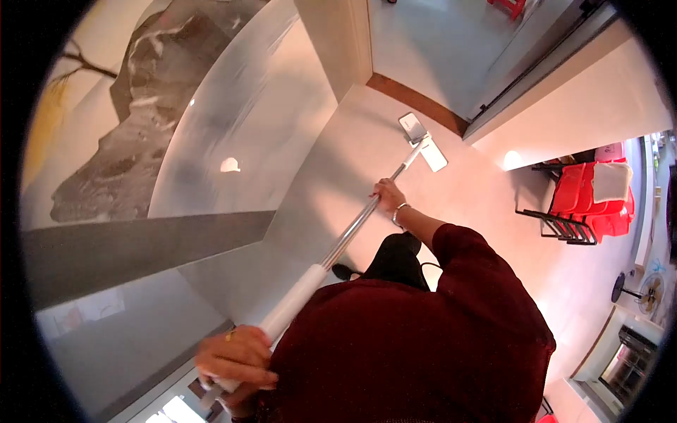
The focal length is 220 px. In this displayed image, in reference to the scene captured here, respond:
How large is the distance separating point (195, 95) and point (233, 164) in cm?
33.9

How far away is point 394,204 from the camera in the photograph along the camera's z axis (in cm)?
52.6

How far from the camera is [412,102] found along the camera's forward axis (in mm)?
1257

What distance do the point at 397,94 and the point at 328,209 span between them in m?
0.929

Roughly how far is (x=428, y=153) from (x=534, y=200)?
2.743ft

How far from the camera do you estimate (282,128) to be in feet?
2.884

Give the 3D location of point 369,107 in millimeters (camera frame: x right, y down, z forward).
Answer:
(119, -706, 1319)

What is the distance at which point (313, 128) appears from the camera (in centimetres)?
118.5

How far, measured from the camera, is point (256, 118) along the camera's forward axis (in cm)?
70.1

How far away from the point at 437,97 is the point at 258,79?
1.307 meters

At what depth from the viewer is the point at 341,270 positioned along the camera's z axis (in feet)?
4.369

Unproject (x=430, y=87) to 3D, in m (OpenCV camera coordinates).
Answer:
(0.603, -0.970, 1.383)

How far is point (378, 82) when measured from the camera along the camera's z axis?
4.195 feet

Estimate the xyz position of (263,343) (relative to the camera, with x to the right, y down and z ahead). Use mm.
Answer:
(-91, 132, 181)

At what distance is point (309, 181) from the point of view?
4.895ft

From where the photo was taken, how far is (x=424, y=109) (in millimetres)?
1236
